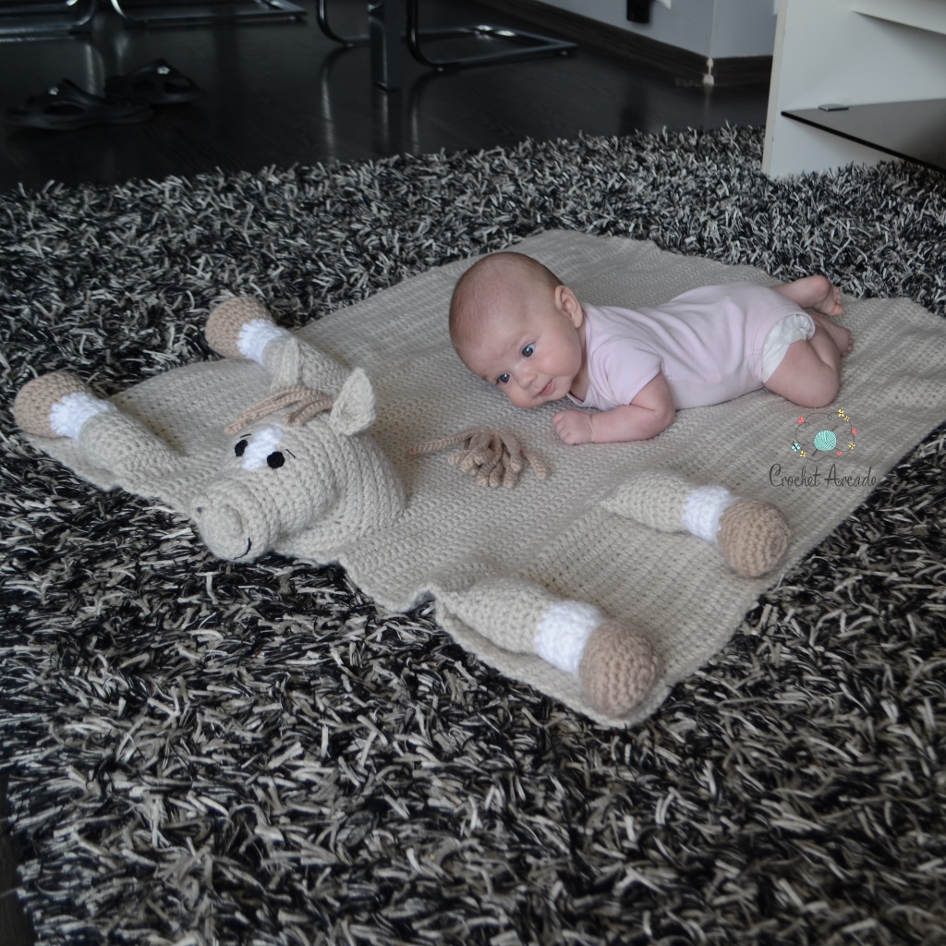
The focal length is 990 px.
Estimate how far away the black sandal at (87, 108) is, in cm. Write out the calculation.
Edges: (9, 122), (148, 106)
Physical span ≈ 34.5 cm
Apparent span = √((148 − 9)² + (122 − 106)²) = 140 px
Distance from the camera = focal length × physical span ÷ apparent span = 990 × 34.5 ÷ 140 = 244.0 cm
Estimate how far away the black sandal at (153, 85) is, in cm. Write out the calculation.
Edges: (105, 93), (200, 88)
Physical span ≈ 25.5 cm
Apparent span = √((200 − 105)² + (93 − 88)²) = 95 px
Distance from the camera = focal length × physical span ÷ apparent span = 990 × 25.5 ÷ 95 = 265.7 cm
